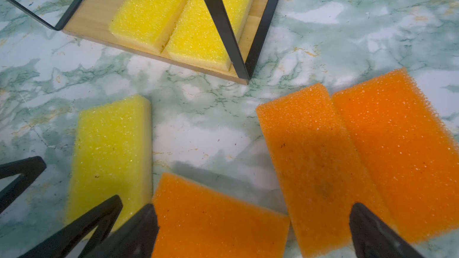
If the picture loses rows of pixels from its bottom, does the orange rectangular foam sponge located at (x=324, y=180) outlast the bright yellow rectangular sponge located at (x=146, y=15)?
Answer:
No.
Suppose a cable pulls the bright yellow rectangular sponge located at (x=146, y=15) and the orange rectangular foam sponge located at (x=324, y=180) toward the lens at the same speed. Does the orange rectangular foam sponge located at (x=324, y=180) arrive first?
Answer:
Yes.
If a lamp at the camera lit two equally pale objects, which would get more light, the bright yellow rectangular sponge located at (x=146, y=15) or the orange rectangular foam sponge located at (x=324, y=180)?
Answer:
The orange rectangular foam sponge.
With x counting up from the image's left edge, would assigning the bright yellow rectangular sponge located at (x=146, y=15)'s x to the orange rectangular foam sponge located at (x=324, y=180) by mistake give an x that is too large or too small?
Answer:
Too small.
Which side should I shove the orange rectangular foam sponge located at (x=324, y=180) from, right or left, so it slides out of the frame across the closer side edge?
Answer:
Left.
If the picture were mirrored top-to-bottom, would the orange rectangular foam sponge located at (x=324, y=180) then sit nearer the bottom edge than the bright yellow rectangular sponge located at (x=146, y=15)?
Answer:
No.
